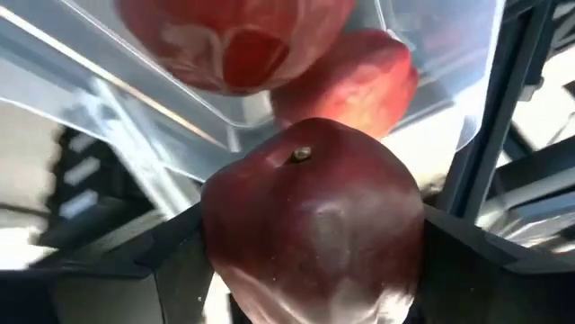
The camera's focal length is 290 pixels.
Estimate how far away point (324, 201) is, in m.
0.069
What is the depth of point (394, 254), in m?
0.076
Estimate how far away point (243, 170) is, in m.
0.085
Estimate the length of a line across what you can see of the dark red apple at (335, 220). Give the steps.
Real size ≈ 6.3 cm
Edges: (203, 220), (423, 220)
Apparent size = 423 − 203 = 220 px
